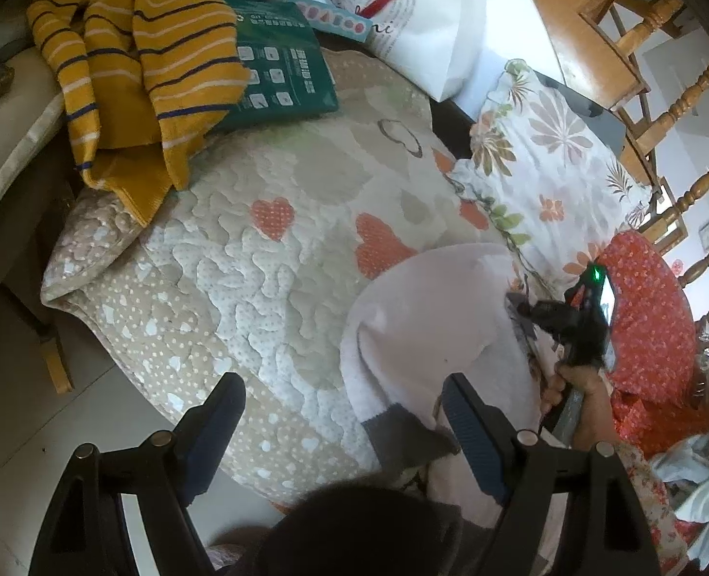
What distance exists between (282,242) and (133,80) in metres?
0.183

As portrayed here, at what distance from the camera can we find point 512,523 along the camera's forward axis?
0.041m

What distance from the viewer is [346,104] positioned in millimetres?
438

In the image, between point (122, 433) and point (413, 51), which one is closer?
point (122, 433)

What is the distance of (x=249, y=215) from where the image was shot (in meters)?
0.231

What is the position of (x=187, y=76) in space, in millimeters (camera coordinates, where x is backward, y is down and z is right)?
(-148, -153, -117)

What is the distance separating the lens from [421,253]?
1.167ft

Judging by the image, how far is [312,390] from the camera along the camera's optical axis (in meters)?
0.212

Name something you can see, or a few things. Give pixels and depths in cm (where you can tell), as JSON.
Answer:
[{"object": "green packet", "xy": [280, 72], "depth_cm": 27.9}, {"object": "floral pillow", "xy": [543, 159], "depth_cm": 50.6}, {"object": "orange flowered cloth", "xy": [649, 320]}, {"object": "small pale pink garment", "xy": [426, 320], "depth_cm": 30.1}, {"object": "mustard striped garment", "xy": [144, 67]}, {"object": "quilted heart-pattern mat", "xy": [232, 261], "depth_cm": 20.9}]

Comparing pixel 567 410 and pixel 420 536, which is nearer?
pixel 420 536

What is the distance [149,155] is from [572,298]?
0.917 m

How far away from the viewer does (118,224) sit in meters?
0.155

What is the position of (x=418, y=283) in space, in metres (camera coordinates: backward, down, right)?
(-0.322, -0.005, 0.070)

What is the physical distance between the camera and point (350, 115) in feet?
1.398

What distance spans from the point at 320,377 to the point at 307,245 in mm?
111

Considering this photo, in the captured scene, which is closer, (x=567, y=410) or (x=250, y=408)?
(x=250, y=408)

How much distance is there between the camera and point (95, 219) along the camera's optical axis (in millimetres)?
146

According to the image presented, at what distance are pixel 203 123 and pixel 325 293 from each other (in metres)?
0.164
